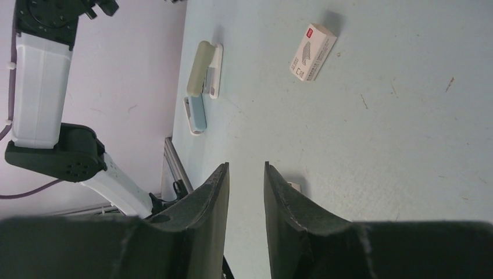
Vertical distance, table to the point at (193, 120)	1.1 inches
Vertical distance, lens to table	8.5 inches
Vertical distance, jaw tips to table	5.5 inches
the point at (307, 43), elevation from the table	0.8 inches
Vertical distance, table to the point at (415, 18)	0.0 inches
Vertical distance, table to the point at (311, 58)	0.7 inches
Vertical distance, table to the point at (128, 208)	6.6 inches
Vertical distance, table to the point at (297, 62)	0.8 inches
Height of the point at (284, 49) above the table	0.0 inches
